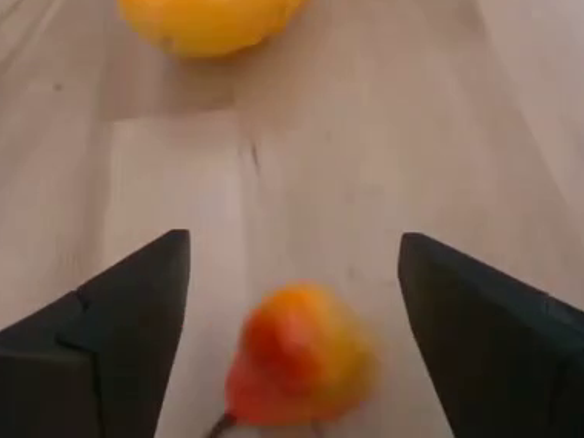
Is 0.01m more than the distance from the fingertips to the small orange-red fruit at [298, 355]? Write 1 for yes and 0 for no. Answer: 0
